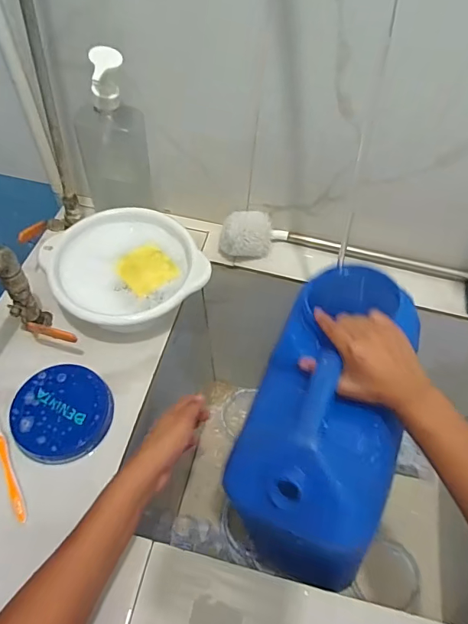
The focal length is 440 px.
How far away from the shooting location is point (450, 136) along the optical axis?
0.549 metres

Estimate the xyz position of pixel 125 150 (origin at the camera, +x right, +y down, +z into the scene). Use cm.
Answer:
(-15.3, -22.6, 60.7)

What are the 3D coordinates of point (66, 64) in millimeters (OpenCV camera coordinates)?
(-227, -336, 587)

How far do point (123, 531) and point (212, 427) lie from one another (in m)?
0.571

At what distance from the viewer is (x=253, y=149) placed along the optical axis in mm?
629

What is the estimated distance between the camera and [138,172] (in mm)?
652

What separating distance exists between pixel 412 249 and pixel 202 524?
2.086 feet

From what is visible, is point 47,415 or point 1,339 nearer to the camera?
point 47,415

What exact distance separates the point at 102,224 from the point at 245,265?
9.15 inches

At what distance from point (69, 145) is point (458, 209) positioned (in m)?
0.587

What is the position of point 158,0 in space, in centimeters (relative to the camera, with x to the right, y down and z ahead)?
(-9.2, -38.1, 53.0)

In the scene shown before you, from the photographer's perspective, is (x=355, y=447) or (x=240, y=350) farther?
(x=240, y=350)

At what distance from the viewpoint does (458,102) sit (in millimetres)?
516

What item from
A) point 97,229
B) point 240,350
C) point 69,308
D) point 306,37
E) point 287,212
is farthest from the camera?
point 240,350

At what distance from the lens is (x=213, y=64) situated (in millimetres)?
564

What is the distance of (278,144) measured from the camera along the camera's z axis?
2.032ft

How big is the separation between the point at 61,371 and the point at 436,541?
2.578ft

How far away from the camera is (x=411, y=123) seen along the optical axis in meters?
0.546

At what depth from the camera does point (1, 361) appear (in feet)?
1.961

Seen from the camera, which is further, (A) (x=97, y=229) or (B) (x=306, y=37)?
(A) (x=97, y=229)

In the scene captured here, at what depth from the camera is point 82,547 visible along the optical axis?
38.3 centimetres

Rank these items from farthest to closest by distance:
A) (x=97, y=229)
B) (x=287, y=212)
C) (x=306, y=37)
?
(x=287, y=212), (x=97, y=229), (x=306, y=37)

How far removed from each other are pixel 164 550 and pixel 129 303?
303mm
